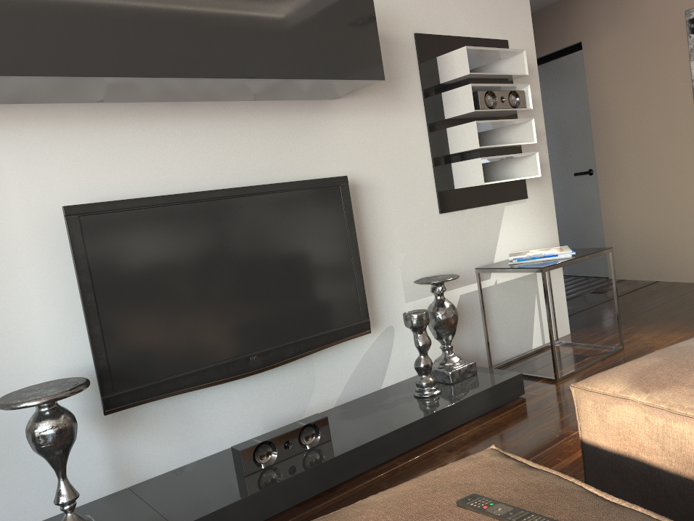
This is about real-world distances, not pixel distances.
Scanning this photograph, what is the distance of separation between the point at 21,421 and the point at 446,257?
76.8 inches

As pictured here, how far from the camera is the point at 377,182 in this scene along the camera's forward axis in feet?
9.91

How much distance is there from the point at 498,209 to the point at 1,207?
2334mm

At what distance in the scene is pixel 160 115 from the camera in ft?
8.09

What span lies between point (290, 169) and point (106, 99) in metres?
0.75

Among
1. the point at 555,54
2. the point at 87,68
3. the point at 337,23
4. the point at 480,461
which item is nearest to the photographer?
the point at 480,461

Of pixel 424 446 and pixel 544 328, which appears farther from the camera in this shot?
pixel 544 328

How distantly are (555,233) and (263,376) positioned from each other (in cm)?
205

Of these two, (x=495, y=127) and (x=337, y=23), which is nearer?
(x=337, y=23)

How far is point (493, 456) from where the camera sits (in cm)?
139

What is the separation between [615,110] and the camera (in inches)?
201

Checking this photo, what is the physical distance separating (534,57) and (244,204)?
216 centimetres

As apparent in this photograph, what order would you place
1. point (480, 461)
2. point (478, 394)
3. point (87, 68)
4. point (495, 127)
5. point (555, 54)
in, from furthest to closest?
point (555, 54) > point (495, 127) > point (478, 394) > point (87, 68) > point (480, 461)

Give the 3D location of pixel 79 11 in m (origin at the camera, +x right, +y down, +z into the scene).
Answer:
(-0.76, -0.72, 1.95)

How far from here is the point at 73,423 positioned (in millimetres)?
1981

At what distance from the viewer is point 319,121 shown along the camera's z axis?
2847 millimetres

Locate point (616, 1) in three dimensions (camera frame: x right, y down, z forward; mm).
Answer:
(2163, -2083, 4918)

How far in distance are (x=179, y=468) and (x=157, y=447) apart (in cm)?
11

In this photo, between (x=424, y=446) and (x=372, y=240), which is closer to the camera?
(x=424, y=446)

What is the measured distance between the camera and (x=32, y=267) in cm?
223

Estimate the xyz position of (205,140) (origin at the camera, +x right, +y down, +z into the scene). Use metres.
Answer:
(-0.54, -0.46, 2.56)

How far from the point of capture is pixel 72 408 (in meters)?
2.28

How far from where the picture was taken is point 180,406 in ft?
8.16
